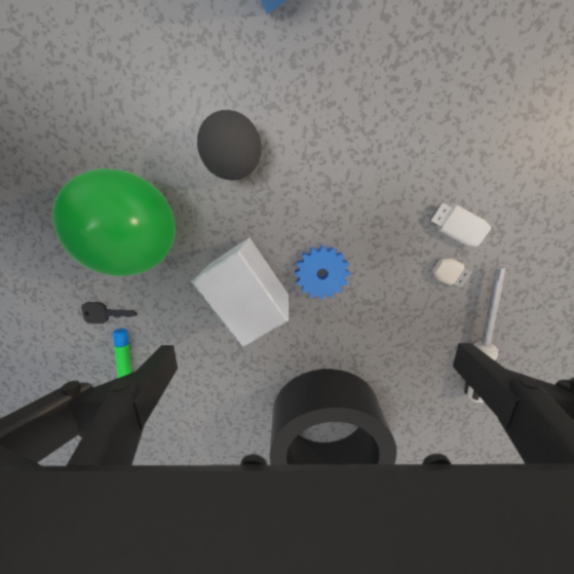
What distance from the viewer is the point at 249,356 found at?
0.251 metres

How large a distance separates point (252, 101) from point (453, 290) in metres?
0.208

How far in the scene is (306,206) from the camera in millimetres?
207

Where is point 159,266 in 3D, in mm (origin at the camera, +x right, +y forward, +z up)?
(-102, 223, 16)

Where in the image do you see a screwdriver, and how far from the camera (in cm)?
[489,327], 22.6 cm

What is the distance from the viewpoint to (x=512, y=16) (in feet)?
0.554

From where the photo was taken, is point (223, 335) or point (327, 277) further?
point (223, 335)

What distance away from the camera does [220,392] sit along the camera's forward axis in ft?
0.869

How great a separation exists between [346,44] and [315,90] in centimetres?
3.1

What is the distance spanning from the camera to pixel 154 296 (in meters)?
0.232

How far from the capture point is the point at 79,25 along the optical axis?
6.76 inches

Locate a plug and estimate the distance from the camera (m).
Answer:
(451, 272), 0.214 m

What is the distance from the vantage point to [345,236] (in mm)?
214

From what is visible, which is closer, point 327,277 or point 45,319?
point 327,277

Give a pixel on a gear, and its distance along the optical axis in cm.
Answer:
[318, 263], 21.3 cm

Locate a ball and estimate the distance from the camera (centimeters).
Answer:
(229,145), 15.8 centimeters

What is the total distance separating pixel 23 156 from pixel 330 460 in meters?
0.352

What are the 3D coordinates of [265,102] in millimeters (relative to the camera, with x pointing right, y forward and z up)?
(-14, 185, 123)

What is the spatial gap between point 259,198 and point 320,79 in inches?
3.34

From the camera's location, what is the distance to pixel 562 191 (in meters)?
0.202

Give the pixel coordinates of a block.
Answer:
(244, 293)

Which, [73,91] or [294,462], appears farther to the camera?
[294,462]
